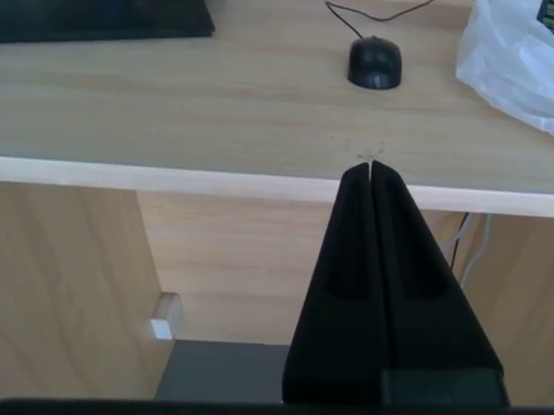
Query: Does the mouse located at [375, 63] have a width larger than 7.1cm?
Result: no
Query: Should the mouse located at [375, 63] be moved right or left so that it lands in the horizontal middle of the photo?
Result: left
